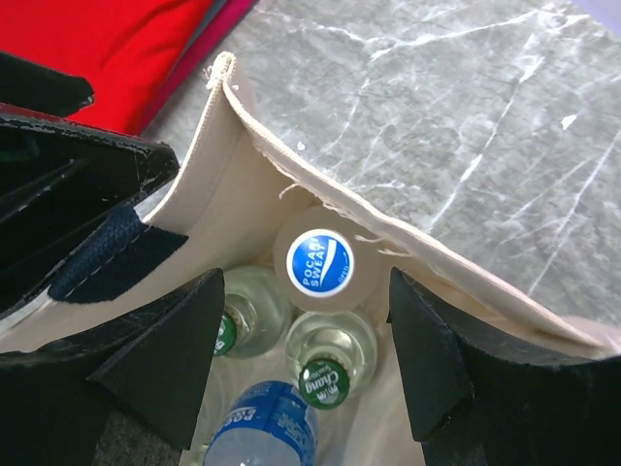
<question>Moving the red cloth at x=123, y=44 horizontally to reach the blue-capped plastic beverage bottle at x=268, y=429: right or left?
A: right
B: left</question>
<answer>A: right</answer>
<question>To put the blue-capped plastic beverage bottle at x=268, y=429 at the red cloth at x=123, y=44, which way in the frame must it move? Choose up or down.
A: up
B: down</question>
<answer>A: up</answer>
<question>Tell me whether the red cloth at x=123, y=44 is left or right of the bag at x=243, y=183 in the image.
A: left
B: right</question>
<answer>A: left</answer>
<question>Tell me whether the bag at x=243, y=183 needs to go down or up in the image to reach the blue-capped plastic beverage bottle at x=268, y=429.
A: down
B: up</question>
<answer>A: down</answer>
<question>When the red cloth at x=123, y=44 is moved over to the blue-capped plastic beverage bottle at x=268, y=429, does it end up farther from the camera or closer to it?
A: farther
B: closer</question>
<answer>B: closer</answer>
<question>Moving the gripper 80 mm ahead, are its fingertips left short of the bag at x=243, y=183?
A: Yes
B: No</question>
<answer>B: No</answer>
